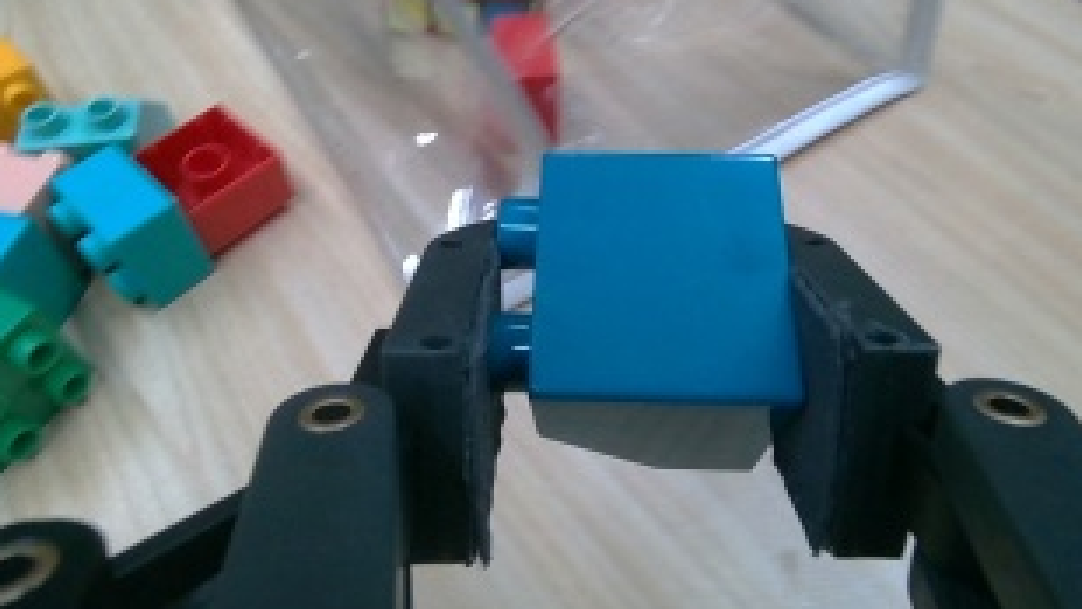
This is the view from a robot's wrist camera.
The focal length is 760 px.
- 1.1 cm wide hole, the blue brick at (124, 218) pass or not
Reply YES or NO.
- NO.
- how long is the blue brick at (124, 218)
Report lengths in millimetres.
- I make the blue brick at (124, 218) about 43 mm.
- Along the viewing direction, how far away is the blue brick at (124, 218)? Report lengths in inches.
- Approximately 7.5 in.
